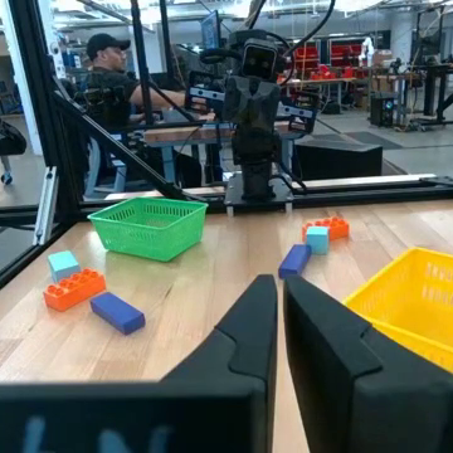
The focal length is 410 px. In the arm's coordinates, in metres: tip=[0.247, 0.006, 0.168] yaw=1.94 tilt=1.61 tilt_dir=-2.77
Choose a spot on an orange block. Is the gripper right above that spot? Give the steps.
Orange block: pixel (83, 285)
Going straight down, the gripper lands: below the picture
Error right in the picture ≈ -0.213 m
Error up in the picture ≈ 0.329 m
Picture right, in the arm's axes = (cos(yaw), sin(yaw)) = (cos(1.94), sin(1.94)) = (-0.361, 0.933)
Picture up, in the arm's axes = (-sin(yaw), cos(yaw)) = (-0.933, -0.361)
Move = error right × picture right + error up × picture up = -0.213 × (-0.361, 0.933) + 0.329 × (-0.933, -0.361) = (-0.230, -0.317) m
Target = tip + move = (0.247, 0.006) + (-0.230, -0.317) = (0.017, -0.311) m
Length of the move = √((-0.230)² + (-0.317)²) = 0.392 m
Lined up (within 0.02 m)? 0.392 ≥ 0.02, so no
